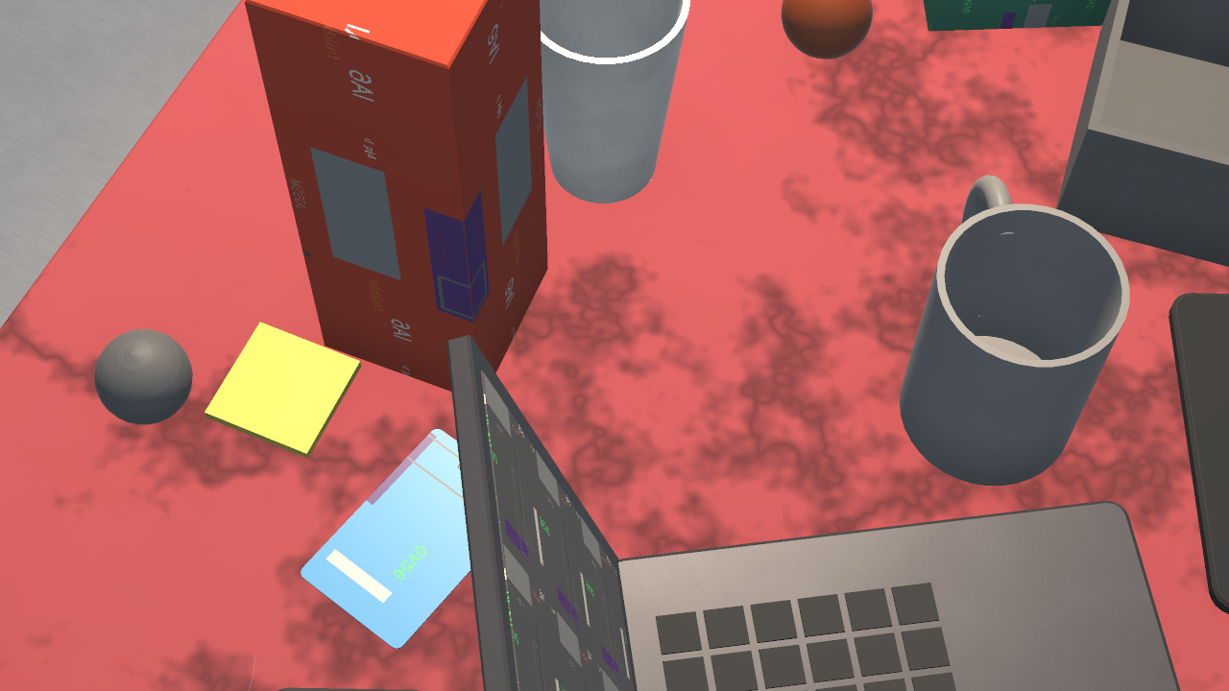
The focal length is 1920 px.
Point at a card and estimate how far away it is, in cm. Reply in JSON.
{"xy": [399, 545], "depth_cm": 78.5}
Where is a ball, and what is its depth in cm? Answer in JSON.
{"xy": [143, 376], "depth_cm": 78.2}
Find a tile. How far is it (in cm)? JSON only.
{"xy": [283, 390], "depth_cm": 81.7}
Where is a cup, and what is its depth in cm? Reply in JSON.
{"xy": [607, 94], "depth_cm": 79.0}
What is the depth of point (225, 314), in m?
0.841
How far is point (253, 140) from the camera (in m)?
0.888
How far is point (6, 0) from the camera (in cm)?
205.9
